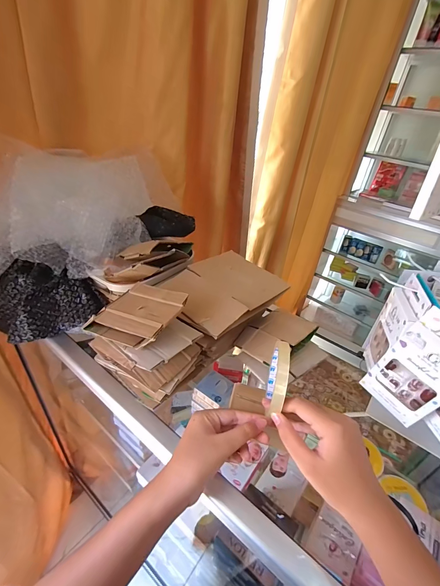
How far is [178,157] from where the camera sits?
2.573ft

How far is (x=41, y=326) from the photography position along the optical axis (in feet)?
1.682

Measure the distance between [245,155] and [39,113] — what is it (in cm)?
53.8

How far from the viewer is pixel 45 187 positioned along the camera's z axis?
561 mm

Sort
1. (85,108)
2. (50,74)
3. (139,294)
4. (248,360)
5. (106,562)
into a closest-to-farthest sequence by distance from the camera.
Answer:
(106,562) → (139,294) → (248,360) → (50,74) → (85,108)

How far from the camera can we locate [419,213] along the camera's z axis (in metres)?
0.307

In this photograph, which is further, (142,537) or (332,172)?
(332,172)

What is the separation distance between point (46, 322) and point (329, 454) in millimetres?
496

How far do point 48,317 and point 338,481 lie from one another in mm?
511

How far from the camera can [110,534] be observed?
0.914 feet

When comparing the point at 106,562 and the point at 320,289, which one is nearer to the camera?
the point at 106,562

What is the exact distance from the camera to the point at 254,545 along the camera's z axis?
12.45 inches

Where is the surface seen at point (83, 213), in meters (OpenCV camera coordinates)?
(-0.241, -0.140, 0.500)

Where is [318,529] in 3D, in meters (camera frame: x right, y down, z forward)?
(0.162, 0.391, 0.469)

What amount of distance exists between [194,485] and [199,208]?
78.8cm

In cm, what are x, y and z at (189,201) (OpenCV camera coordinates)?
(-10.2, -30.1, 93.5)

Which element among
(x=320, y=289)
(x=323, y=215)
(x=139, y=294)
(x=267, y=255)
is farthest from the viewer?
(x=320, y=289)

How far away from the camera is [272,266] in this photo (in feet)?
4.593

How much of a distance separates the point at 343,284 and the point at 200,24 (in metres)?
1.645

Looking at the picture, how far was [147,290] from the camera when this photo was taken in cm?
44.5

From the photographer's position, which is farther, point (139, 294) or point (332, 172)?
point (332, 172)

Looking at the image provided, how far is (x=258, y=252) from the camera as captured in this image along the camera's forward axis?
1291 millimetres

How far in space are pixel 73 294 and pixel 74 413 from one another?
75.7 cm
